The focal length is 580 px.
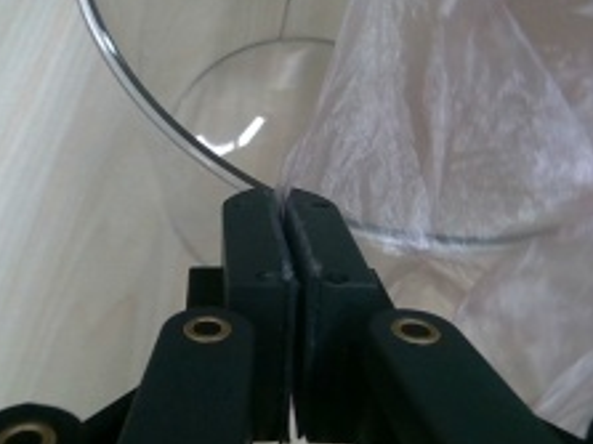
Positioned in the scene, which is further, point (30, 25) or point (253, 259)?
point (30, 25)

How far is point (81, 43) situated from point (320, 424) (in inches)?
10.37

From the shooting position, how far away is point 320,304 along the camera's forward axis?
8.2 cm

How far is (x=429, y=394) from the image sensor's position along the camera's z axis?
6.3cm

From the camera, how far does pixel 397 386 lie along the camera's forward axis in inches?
2.60

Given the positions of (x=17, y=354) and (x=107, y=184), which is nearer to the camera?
(x=17, y=354)

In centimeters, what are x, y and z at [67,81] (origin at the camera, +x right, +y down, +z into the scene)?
(-11.7, -7.2, 28.1)

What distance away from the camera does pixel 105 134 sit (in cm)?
27.5

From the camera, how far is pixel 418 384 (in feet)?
0.214

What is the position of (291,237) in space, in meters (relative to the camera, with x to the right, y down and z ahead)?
(-0.001, 0.003, 0.101)

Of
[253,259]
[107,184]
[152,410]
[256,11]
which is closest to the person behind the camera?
[152,410]

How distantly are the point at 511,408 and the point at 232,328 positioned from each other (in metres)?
0.032

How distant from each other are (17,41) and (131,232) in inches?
4.85

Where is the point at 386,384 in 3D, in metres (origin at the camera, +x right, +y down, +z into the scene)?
(0.010, 0.019, 0.069)

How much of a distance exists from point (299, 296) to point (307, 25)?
25.3 centimetres

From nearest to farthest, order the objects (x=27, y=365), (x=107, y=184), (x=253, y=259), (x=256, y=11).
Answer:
(x=253, y=259) → (x=27, y=365) → (x=107, y=184) → (x=256, y=11)

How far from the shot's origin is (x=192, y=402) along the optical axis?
60 millimetres

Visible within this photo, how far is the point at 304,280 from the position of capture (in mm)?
86

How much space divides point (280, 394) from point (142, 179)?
20.4 centimetres

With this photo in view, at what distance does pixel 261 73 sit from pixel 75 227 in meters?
0.123

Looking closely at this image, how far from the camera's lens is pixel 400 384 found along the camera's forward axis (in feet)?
0.216

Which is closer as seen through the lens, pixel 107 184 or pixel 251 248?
pixel 251 248

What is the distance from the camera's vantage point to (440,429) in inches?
2.31
